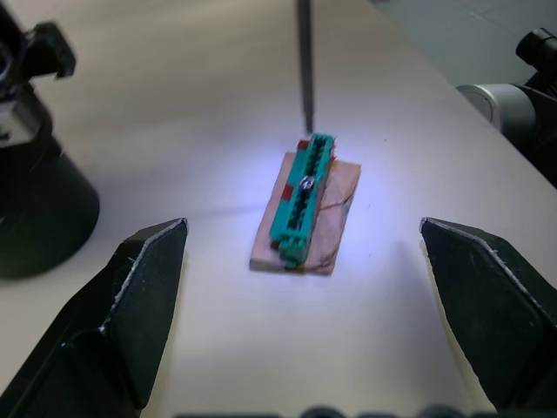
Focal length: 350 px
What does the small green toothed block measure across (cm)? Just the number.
1.2
